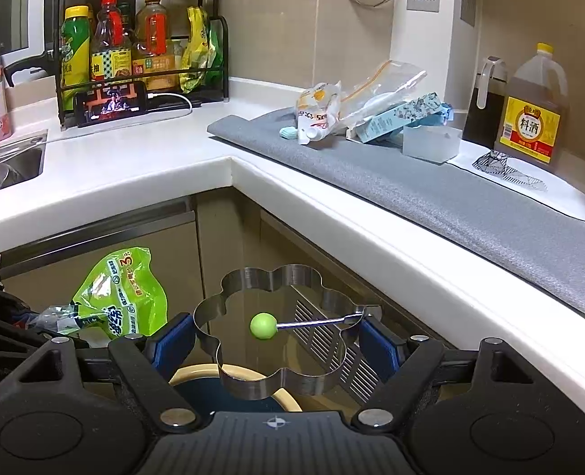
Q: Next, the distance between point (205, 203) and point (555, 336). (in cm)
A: Roughly 40.7 centimeters in a straight line.
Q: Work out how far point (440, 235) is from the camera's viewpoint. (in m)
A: Depth: 0.270 meters.
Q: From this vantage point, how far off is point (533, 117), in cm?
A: I'd estimate 48.5 centimeters.
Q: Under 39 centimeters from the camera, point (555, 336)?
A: Yes.
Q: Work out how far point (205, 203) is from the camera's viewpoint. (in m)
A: Roughly 0.427 meters from the viewpoint.
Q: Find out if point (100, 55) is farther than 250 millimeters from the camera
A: Yes.
